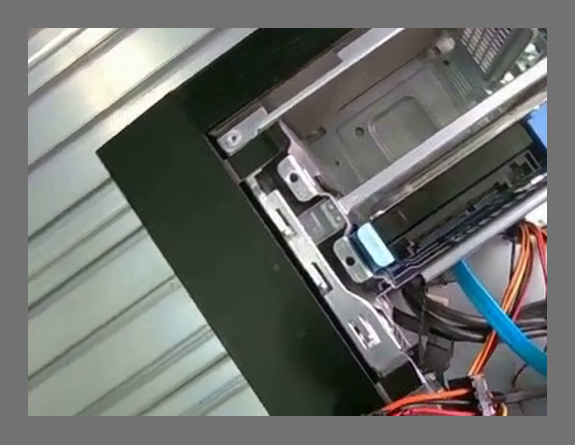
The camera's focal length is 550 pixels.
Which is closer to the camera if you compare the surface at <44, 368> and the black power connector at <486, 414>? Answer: black power connector at <486, 414>
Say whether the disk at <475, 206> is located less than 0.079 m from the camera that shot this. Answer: no
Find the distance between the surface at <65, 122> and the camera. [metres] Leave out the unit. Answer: 0.394
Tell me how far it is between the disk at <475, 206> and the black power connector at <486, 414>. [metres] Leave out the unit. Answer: 0.072
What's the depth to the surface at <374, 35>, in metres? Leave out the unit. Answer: 0.186
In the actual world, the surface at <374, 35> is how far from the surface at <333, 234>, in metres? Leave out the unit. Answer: 0.072
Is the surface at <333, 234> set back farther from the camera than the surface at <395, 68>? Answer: no
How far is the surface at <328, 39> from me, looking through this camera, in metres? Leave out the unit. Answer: 0.183
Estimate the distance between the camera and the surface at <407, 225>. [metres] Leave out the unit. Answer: 0.198
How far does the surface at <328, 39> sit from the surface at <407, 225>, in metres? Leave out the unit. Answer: 0.071
